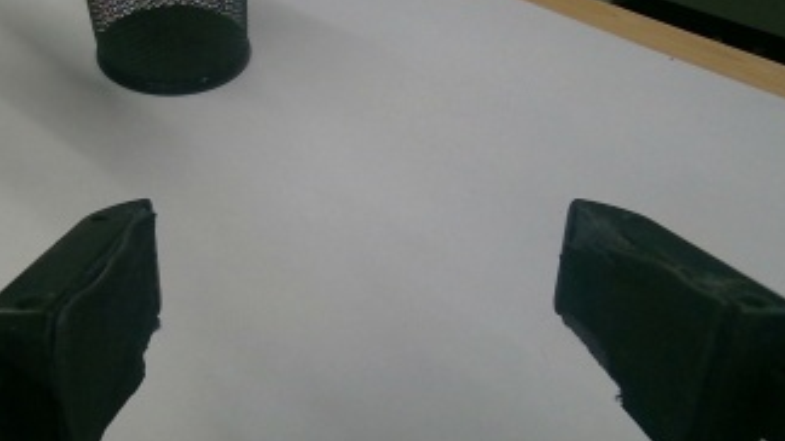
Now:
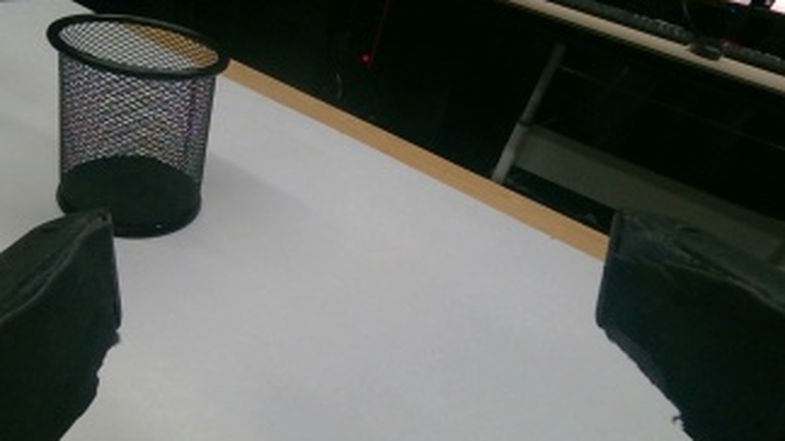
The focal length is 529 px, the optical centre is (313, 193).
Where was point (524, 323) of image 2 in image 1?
[631, 160]
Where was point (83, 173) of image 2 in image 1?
[118, 31]
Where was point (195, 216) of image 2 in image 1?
[244, 65]
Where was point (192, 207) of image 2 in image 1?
[240, 55]
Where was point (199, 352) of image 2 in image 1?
[259, 211]
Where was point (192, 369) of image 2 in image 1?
[253, 229]
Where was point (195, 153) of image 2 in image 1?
out of view
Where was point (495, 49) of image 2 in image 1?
out of view
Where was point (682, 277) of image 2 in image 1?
on the gripper
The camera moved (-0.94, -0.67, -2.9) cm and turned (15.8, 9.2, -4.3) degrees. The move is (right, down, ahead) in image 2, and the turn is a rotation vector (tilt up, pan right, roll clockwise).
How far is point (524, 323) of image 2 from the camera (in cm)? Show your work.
Match in image 1: (631, 160)
Lens distortion: small
Corrected for the turn = (631, 160) rotated by (-15.8, -9.2, 4.3) degrees = (527, 325)
Disparity in x = 527 - 524 = 3 px, too small to triangulate
Estimated depth ~ 30.9 cm
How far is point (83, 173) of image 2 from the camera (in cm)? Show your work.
Match in image 1: (118, 31)
Lens distortion: small
Corrected for the turn = (118, 31) rotated by (-15.8, -9.2, 4.3) degrees = (35, 158)
Disparity in x = 35 - 83 = -48 px
Pixels from centre = 35 - 313 = -278 px
Depth = (focal length * move right - pixels from centre * move ahead) / disparity = (529 * (-0.94) - (-278) * (-2.9)) / (-48) = (-497.26 - 806.2) / (-48) = -1303.46 / (-48) = 27.2 cm
